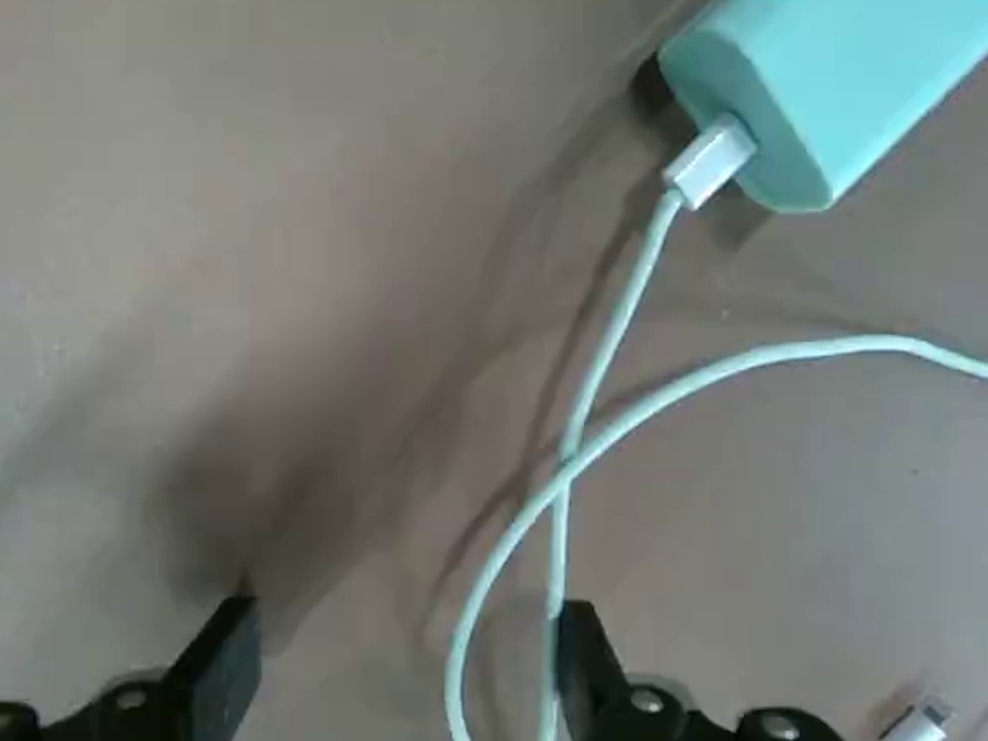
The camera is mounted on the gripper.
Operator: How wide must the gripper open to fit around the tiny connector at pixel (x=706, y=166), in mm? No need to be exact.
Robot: Roughly 10 mm.
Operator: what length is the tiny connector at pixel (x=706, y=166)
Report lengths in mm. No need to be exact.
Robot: Roughly 17 mm.
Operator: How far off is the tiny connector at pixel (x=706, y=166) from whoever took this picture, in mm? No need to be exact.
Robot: Roughly 129 mm.
